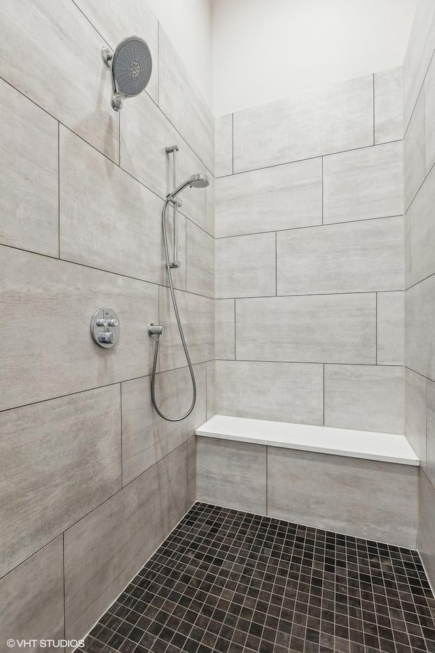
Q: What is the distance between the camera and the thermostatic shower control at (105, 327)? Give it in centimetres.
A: It's about 152.3 centimetres away.
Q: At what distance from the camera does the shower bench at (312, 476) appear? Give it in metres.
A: 2.072 metres from the camera.
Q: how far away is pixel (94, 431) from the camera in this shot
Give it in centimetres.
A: Approximately 149.3 centimetres.
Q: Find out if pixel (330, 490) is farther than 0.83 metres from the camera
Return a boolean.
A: True
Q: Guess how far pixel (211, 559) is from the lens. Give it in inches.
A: About 71.2 inches from the camera.
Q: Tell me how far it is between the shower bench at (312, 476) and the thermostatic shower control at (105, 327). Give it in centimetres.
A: Best guess: 130.2 centimetres.
